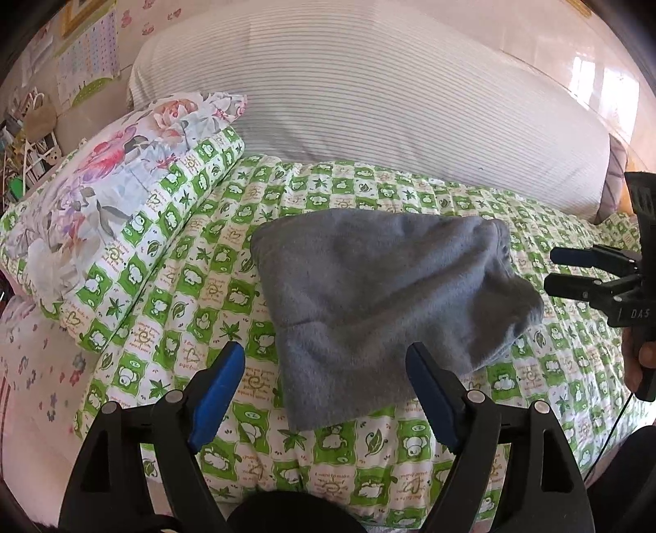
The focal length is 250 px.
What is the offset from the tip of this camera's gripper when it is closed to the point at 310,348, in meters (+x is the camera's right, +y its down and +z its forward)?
(-0.011, 0.022, 0.059)

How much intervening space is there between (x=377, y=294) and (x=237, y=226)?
0.228 meters

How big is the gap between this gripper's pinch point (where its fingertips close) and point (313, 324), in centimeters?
7.5

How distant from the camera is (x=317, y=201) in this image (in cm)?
39.0

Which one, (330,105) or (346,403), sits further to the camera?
(330,105)

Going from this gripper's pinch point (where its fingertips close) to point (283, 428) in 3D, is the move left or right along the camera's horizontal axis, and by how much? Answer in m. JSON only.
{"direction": "left", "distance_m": 0.036}

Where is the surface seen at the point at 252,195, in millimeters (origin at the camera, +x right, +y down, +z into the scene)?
(-118, -132, 391)

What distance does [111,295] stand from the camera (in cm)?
21.5

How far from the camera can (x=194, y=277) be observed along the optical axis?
0.955 ft

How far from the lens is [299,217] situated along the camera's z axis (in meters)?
0.289

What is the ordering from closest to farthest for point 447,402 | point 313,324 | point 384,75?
1. point 447,402
2. point 313,324
3. point 384,75

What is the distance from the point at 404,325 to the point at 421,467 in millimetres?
144

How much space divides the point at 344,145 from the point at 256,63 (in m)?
0.270

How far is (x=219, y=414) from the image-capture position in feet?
0.268

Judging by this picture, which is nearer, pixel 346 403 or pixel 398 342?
pixel 346 403

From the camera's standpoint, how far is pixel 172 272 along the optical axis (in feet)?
0.952

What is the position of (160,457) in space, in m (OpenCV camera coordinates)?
(-0.045, 0.050, 0.044)

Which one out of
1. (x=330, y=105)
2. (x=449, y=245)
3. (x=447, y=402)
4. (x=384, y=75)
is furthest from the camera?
(x=330, y=105)

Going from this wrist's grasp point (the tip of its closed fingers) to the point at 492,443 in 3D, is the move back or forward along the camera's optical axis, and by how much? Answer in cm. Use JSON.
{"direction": "back", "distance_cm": 8.3}

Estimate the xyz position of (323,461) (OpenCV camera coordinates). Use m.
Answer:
(-0.001, 0.164, 0.177)

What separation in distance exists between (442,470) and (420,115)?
1.932 ft

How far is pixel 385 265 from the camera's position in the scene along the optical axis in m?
0.257

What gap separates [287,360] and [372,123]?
48.7 centimetres

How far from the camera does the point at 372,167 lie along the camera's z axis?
46.0 centimetres

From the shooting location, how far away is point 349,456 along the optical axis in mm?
180

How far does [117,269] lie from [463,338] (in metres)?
0.392

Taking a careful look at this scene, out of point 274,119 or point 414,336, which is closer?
point 414,336
